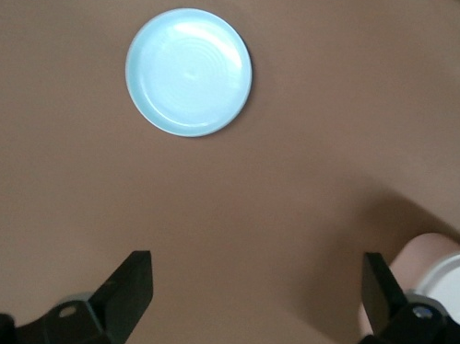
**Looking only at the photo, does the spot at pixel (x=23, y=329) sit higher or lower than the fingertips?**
lower

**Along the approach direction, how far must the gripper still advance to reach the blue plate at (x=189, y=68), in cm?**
about 38.2 centimeters

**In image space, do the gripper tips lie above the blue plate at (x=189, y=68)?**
no

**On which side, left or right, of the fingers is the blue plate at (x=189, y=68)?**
left

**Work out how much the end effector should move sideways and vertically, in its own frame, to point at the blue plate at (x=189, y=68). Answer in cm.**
left by 12.5 centimeters; up by 13.2 centimeters

